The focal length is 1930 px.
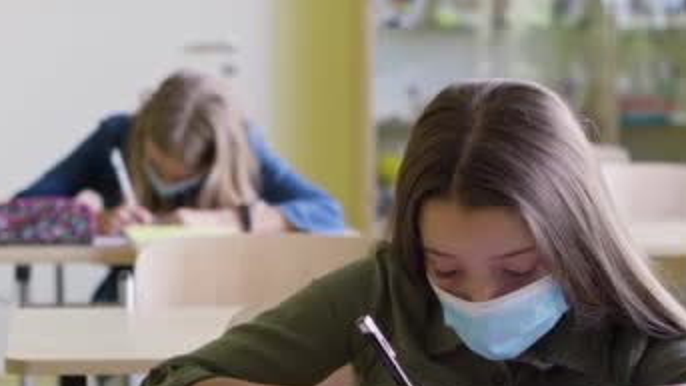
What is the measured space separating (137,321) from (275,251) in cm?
29

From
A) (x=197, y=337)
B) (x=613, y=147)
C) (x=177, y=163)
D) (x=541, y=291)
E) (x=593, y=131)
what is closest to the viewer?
(x=541, y=291)

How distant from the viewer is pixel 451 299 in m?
1.85

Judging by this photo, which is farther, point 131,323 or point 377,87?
point 377,87

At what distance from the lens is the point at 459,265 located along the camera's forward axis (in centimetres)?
185

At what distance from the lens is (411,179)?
6.20ft

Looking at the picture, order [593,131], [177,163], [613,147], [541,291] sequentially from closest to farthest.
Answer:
[541,291] < [593,131] < [177,163] < [613,147]

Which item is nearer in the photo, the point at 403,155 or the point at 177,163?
the point at 403,155

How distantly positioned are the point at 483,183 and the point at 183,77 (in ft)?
9.04

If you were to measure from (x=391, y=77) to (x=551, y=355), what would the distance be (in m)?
5.15

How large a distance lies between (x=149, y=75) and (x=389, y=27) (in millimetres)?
896

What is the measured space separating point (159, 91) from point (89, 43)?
236cm

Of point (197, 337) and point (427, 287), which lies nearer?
point (427, 287)

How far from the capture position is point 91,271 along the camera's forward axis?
6.93 metres

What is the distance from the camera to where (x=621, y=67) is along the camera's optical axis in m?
7.19

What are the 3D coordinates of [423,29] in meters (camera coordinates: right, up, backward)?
(0.29, 0.60, -7.10)

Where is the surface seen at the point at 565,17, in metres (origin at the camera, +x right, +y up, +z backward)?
(0.83, 0.65, -7.22)

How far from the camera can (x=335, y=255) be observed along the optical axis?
10.0 ft

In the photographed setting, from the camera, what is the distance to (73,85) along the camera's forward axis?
6.84 meters

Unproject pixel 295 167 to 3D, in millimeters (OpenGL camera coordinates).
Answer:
(-174, 94, -6993)

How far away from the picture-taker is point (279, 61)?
6959 mm

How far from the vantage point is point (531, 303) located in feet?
6.06

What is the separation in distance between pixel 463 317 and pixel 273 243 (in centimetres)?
122
